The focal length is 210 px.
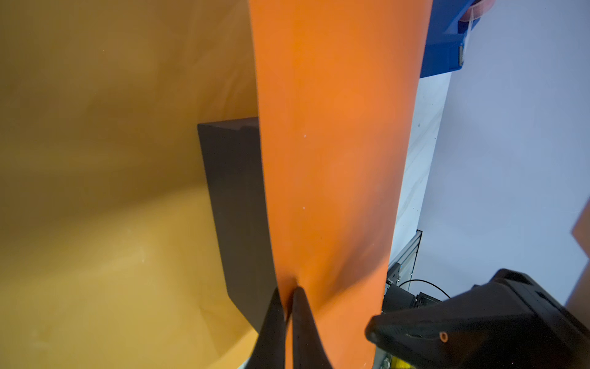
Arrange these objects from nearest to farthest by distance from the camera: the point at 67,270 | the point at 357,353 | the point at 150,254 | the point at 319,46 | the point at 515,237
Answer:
the point at 319,46 < the point at 67,270 < the point at 150,254 < the point at 357,353 < the point at 515,237

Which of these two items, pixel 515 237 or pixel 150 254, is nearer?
pixel 150 254

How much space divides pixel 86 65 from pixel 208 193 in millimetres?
79

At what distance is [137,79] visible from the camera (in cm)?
9.8

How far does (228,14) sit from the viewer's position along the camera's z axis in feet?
0.40

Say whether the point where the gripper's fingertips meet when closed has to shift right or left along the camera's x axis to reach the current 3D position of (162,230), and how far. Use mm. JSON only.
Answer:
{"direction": "left", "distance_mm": 74}

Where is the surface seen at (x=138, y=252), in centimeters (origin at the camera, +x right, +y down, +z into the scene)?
(-8.4, 3.6, 11.4)

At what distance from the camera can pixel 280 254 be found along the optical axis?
8.4cm

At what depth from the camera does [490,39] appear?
501mm

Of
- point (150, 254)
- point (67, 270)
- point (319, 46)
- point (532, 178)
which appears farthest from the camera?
point (532, 178)

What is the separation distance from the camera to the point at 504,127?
0.51m

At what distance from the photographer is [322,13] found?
60 mm

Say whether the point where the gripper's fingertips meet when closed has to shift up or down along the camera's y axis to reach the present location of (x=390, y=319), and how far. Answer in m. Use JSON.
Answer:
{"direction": "down", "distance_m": 0.020}

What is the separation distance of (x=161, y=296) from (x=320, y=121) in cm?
13.7

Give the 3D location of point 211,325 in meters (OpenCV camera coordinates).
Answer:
(-0.061, 0.104, 0.161)

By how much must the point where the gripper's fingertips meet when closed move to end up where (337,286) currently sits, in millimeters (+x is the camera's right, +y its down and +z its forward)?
(28, 6, 26)

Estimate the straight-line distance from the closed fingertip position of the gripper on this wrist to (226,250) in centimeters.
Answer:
6.6

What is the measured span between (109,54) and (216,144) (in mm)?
56

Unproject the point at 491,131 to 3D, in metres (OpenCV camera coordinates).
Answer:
(0.507, -0.119, 0.522)

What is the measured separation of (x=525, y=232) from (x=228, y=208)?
748mm

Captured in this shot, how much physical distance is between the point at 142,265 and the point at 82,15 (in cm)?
11.2

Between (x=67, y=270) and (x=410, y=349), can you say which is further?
(x=410, y=349)

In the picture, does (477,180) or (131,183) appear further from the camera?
(477,180)

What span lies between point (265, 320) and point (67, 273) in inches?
3.81

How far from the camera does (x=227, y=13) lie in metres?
0.12

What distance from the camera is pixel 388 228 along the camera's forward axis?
15.4 cm

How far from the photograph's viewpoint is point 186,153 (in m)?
0.12
